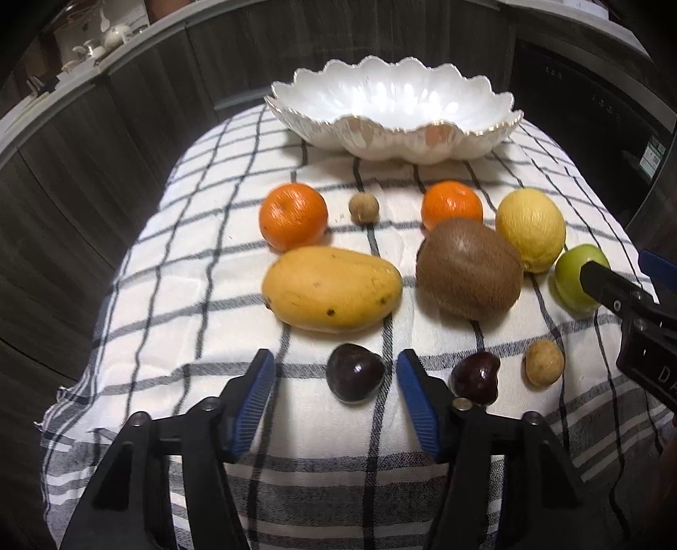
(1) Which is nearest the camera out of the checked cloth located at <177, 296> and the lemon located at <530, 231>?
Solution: lemon
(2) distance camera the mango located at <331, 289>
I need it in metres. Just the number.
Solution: 0.124
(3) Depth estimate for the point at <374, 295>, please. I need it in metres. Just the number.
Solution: 0.127
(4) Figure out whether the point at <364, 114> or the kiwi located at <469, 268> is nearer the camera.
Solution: kiwi located at <469, 268>
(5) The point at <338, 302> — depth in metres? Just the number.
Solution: 0.122
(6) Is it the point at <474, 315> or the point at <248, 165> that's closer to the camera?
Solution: point at <474, 315>
